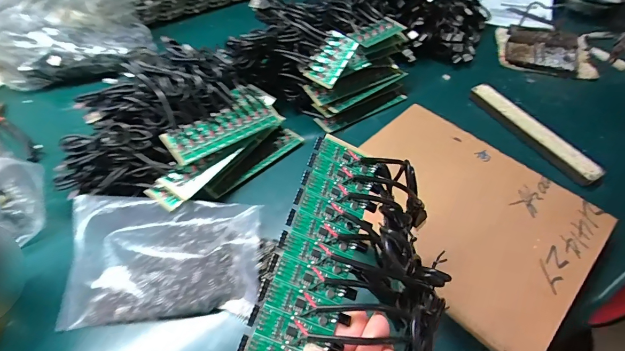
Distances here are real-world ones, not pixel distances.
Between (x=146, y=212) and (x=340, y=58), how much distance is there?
0.302m

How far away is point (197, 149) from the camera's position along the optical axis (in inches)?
15.24

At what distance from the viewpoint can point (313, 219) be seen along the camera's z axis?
0.200 meters

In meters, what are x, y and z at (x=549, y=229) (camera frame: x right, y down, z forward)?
(0.250, 0.057, 0.374)

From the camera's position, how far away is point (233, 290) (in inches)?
13.53

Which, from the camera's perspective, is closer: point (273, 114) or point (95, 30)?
point (273, 114)

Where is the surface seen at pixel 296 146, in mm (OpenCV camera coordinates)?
(-21, -40, 483)

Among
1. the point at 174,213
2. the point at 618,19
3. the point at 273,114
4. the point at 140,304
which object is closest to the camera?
the point at 140,304

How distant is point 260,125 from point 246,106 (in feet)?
0.100

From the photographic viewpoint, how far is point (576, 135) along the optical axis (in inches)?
19.73

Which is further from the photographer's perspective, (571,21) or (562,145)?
(571,21)

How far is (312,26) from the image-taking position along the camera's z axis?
484 mm

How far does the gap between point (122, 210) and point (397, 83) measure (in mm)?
413

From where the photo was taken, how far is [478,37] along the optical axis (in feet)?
2.115

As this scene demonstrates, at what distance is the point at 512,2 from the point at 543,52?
0.735ft

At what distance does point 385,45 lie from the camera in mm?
513

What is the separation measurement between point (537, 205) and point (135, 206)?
1.415 feet

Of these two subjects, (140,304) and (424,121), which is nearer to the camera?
(140,304)

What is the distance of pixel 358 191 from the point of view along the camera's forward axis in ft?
0.716

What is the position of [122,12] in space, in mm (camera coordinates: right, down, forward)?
(-322, -276, 601)

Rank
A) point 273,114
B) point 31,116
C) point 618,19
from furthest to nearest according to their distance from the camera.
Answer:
point 618,19
point 31,116
point 273,114

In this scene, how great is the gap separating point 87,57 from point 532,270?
64.7 cm

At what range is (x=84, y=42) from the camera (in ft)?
1.765
